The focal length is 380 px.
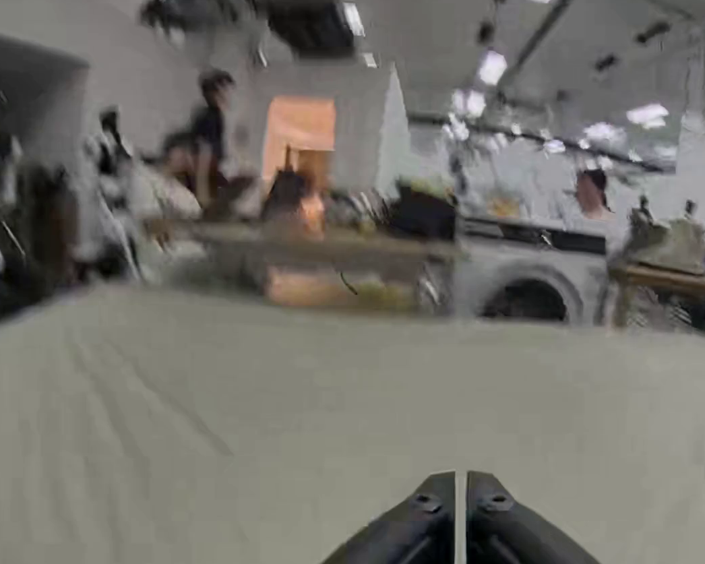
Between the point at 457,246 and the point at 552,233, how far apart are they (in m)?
0.363

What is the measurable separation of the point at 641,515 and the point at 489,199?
4.514 feet

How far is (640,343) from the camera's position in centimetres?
83.1

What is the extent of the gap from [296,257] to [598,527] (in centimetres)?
111.7

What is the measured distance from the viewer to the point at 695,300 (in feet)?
9.673

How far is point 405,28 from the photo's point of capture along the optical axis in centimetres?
704.0

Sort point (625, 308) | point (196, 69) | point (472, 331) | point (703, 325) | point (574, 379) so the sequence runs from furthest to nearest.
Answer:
point (196, 69) > point (703, 325) > point (625, 308) > point (472, 331) > point (574, 379)

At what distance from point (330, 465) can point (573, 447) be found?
1.010ft

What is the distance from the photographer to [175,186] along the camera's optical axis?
1722 millimetres

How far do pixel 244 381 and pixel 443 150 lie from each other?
786.6cm

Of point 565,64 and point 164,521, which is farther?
point 565,64

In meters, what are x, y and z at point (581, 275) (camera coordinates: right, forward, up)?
(0.829, 1.223, 0.034)

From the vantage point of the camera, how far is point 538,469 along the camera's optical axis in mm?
370

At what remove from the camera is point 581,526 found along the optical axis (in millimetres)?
273

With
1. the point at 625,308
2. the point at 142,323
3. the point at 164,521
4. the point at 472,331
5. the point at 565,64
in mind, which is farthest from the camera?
the point at 565,64

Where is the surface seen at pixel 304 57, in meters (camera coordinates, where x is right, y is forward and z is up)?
(-0.976, 5.774, 3.688)

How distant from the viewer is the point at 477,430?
0.461 metres

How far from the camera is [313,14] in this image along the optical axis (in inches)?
174.37

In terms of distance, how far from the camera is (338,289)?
5.951 ft

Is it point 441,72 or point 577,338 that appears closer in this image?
point 577,338

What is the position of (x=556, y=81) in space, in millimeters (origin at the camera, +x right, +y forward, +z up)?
(4297, 7075, 4701)

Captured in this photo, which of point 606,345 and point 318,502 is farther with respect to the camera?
point 606,345

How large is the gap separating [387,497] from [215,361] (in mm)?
405
